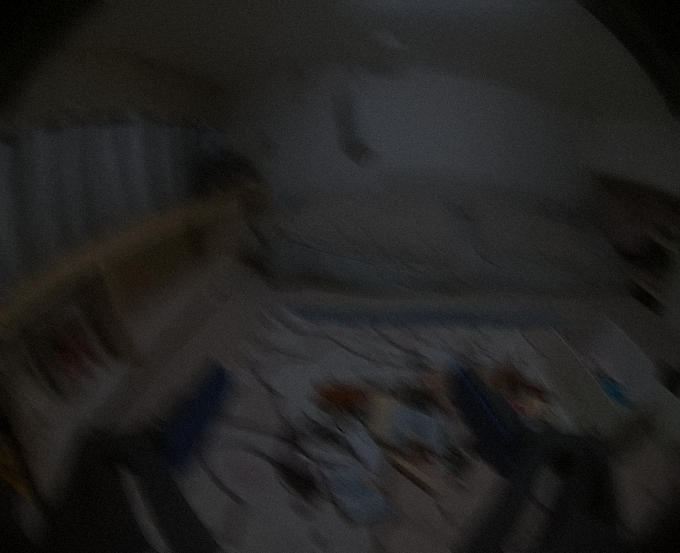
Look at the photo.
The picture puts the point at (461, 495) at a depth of 26.1 cm.
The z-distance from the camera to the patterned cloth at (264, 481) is 29.5 cm.
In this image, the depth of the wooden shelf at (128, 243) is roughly 42.0 cm.
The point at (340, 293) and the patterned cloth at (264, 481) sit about 66.3 cm from each other.
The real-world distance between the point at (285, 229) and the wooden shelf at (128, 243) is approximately 56.2 cm.
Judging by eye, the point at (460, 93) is 92.3 cm from the camera.
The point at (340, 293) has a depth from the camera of 89.1 cm.
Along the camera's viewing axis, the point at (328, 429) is 37.2 cm out.
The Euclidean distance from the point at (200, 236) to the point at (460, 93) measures 145.2 cm.
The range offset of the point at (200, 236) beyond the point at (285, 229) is 14.0 cm.
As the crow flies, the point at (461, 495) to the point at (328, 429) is 23.7 cm.
